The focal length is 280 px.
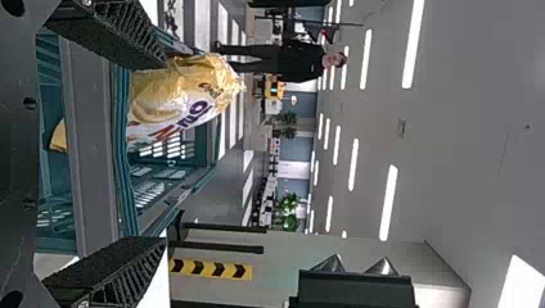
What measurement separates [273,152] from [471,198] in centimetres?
805.4

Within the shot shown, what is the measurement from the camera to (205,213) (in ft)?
12.31

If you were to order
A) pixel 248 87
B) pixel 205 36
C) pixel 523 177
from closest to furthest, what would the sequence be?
pixel 523 177 → pixel 205 36 → pixel 248 87

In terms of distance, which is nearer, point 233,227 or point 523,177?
point 523,177

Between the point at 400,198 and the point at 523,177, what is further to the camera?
the point at 400,198

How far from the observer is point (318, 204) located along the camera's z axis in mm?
9367

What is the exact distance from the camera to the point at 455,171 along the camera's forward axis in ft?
8.83

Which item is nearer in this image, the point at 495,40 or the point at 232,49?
the point at 495,40

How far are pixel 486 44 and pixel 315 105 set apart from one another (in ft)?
24.49

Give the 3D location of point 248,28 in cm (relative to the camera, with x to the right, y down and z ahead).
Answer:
(-51.1, -265.3, 593.2)

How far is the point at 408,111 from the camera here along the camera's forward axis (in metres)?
3.85

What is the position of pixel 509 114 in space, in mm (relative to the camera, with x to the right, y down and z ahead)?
(1788, -287, 2083)

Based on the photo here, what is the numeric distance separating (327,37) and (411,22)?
250.9 cm

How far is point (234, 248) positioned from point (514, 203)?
2181mm

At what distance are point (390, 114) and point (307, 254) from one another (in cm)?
280.7

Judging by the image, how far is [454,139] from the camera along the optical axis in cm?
274.0

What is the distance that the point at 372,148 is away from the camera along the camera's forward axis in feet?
17.42

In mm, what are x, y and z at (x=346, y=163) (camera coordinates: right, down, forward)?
(1913, 283, 7243)

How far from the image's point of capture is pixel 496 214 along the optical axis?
2145 mm

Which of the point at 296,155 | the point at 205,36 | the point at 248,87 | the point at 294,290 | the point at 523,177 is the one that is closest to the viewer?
the point at 523,177

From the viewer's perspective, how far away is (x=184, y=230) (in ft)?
9.39

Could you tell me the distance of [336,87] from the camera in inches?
331.55

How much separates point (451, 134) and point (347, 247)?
62.28 inches
